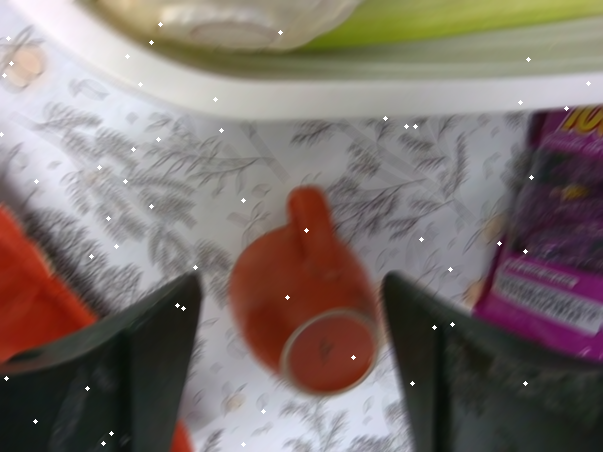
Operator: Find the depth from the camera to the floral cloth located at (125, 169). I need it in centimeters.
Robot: The floral cloth located at (125, 169) sits about 16.1cm away.
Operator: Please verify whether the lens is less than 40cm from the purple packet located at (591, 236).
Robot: yes
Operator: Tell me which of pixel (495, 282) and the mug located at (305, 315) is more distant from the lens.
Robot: Pixel (495, 282) is further.
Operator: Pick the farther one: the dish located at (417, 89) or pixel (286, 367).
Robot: Pixel (286, 367) lies farther out.
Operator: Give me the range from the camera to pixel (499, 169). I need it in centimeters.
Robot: 20.6cm.
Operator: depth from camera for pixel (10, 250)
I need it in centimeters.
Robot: Depth: 14.9cm.
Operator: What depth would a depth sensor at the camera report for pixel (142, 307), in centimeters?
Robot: The depth is 10.5cm.
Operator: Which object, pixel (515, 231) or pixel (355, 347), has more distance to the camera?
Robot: That would be pixel (515, 231).
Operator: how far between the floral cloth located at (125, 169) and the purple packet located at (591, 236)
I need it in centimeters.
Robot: Just about 19.4cm.
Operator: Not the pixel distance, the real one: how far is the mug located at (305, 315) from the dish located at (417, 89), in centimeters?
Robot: Approximately 8.1cm.
